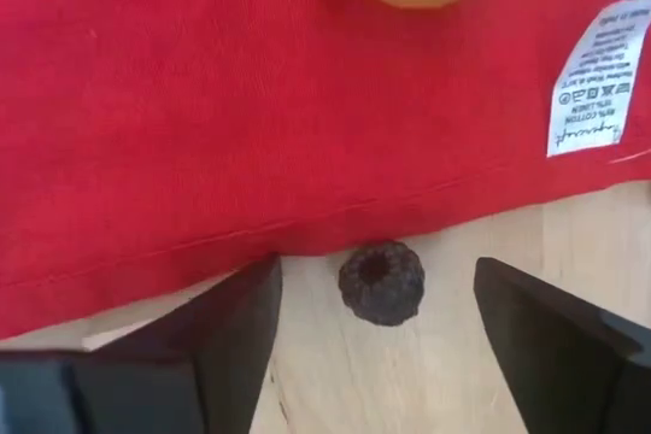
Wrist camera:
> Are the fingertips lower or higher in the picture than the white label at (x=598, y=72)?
In the picture, the fingertips appear lower than the white label at (x=598, y=72).
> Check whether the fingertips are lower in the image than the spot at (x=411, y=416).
No.
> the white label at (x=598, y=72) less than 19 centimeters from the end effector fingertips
Yes.
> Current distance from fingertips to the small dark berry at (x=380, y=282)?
Distance is 1 centimeter.
